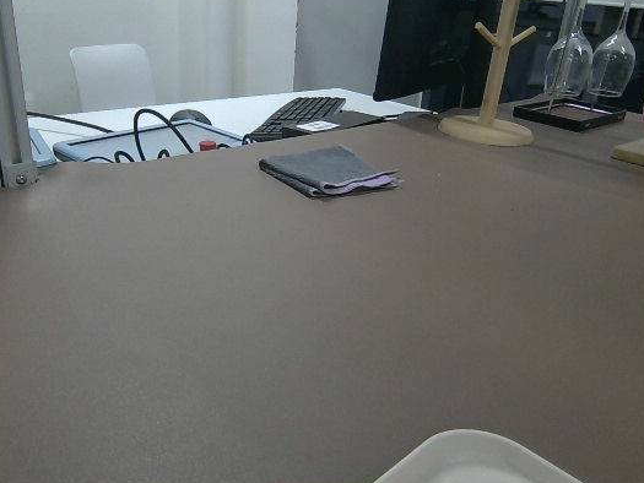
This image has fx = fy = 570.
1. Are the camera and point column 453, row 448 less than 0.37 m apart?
Yes
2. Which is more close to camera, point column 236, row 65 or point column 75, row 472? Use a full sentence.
Weighing point column 236, row 65 against point column 75, row 472 for camera distance, the nearer is point column 75, row 472.
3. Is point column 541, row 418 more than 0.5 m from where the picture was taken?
No
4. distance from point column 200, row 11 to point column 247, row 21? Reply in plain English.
Straight-line distance, point column 200, row 11 to point column 247, row 21: 0.282 m.
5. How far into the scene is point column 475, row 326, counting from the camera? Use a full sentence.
In camera coordinates, point column 475, row 326 has a depth of 0.397 m.
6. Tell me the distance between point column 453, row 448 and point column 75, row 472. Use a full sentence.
Measured point to point, point column 453, row 448 and point column 75, row 472 are 0.175 m apart.
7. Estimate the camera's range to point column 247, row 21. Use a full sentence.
Measured from the camera, point column 247, row 21 is 2.389 m away.
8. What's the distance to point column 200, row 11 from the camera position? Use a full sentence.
The range from the camera to point column 200, row 11 is 2.525 m.
